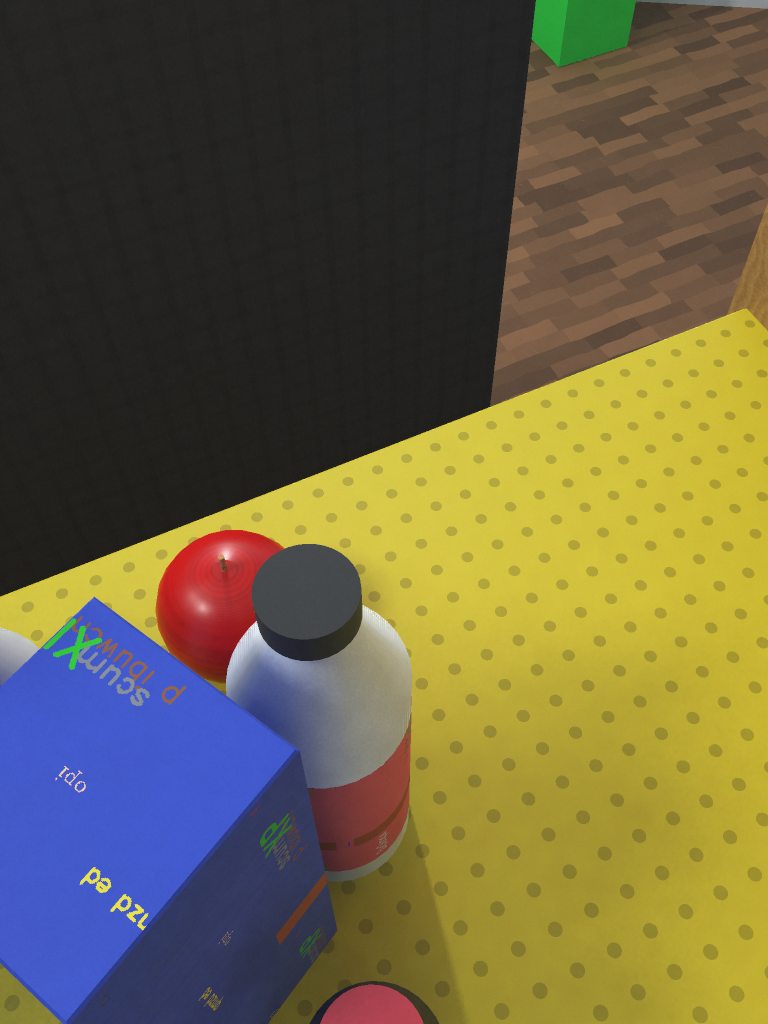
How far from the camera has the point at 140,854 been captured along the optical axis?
0.783 ft

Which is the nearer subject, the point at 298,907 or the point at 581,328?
the point at 298,907

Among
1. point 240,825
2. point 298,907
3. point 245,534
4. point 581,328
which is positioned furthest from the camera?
point 581,328

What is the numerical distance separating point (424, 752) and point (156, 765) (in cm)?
21.8

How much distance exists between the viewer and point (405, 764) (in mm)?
365

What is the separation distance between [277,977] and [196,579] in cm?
15.5

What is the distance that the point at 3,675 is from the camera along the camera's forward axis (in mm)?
296

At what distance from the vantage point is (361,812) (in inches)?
14.10

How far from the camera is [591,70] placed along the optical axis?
86.42 inches

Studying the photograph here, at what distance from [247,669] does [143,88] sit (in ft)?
1.50

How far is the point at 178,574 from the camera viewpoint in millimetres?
437

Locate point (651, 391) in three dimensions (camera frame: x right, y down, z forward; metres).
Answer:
(0.144, -0.065, 0.564)

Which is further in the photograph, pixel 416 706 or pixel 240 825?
pixel 416 706

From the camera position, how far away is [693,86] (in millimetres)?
2160

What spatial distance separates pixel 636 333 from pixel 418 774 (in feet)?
4.76

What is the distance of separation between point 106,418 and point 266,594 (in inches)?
23.47

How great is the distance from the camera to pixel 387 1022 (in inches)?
11.22

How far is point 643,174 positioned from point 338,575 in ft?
6.27

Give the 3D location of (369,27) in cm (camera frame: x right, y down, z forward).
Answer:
(-0.9, -31.2, 67.5)

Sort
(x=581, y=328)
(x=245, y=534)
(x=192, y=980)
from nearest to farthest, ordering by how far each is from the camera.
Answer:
(x=192, y=980), (x=245, y=534), (x=581, y=328)

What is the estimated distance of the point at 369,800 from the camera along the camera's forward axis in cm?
35.2

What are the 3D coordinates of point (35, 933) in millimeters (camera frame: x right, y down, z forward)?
(-76, 92, 229)

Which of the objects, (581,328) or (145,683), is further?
(581,328)
